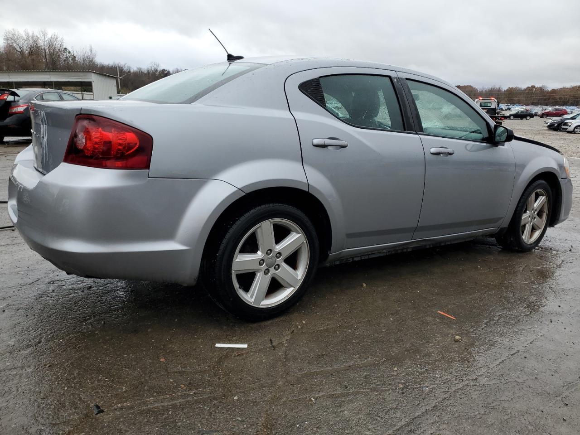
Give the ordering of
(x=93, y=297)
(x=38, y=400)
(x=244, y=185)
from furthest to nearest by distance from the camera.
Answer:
(x=93, y=297), (x=244, y=185), (x=38, y=400)

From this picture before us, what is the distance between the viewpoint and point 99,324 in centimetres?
277

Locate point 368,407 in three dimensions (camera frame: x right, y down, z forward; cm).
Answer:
(35, 84, 210)

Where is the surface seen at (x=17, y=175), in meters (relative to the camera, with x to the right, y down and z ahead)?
(-1.63, -0.25, 2.82)

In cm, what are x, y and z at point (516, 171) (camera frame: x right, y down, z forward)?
(196, -40, 409)

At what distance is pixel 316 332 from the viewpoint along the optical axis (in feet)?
9.11

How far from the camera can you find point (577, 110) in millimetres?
62281

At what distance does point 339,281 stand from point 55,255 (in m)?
2.04

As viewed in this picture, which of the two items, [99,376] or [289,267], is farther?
[289,267]

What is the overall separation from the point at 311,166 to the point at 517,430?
1.68 metres

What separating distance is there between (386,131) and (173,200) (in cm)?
161

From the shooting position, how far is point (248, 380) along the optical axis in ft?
7.45

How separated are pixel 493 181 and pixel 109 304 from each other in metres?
3.10

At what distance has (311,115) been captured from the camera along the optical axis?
2.89 m

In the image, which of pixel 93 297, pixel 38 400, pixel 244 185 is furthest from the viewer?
pixel 93 297

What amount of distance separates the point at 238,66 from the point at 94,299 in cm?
181

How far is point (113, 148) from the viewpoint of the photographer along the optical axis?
2.27m

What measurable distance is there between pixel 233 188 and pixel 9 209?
4.85 feet

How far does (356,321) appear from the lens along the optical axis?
294 cm

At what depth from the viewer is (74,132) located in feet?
7.79

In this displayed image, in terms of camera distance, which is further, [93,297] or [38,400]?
[93,297]

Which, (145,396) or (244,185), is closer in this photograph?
(145,396)

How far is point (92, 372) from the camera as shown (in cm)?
228
